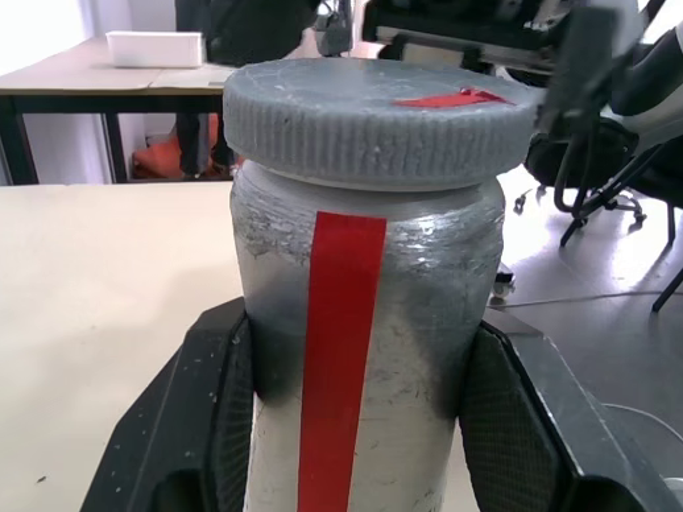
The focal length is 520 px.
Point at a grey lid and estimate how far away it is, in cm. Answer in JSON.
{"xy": [323, 122], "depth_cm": 6.2}
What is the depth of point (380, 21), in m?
0.168
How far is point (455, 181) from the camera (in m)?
0.065
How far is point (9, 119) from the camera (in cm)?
112.0
